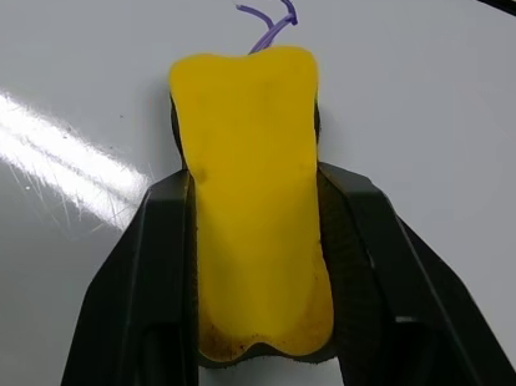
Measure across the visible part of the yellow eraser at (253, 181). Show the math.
True size ≈ 6.1 cm
Endpoints: (241, 58), (271, 346)
Size in pixels = √((271 − 241)² + (346 − 58)²) = 290 px
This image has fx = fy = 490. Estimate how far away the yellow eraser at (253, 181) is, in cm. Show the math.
Depth = focal length × true size ÷ size in pixels = 490 × 6.1 ÷ 290 = 10.3 cm
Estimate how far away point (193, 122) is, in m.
0.106
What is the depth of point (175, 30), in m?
0.142
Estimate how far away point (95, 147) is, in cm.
12.9
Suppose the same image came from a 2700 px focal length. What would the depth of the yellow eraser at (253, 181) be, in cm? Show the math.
Depth = focal length × true size ÷ size in pixels = 2700 × 6.1 ÷ 290 = 56.8 cm
